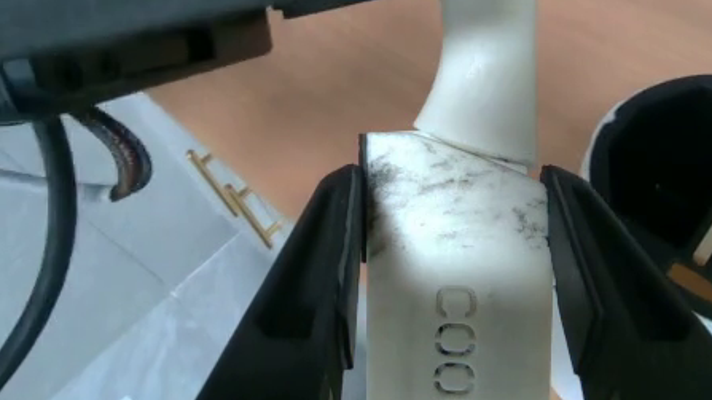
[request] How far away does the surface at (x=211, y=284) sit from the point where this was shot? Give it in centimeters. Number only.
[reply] 144.6
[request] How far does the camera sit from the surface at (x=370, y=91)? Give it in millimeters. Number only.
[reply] 596
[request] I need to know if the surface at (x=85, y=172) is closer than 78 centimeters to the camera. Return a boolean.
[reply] False
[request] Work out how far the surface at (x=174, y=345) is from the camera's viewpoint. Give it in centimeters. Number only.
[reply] 138.7
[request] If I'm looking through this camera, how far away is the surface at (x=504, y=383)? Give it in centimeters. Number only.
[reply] 11.8
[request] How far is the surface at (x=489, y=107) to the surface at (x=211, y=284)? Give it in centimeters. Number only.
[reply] 141.2
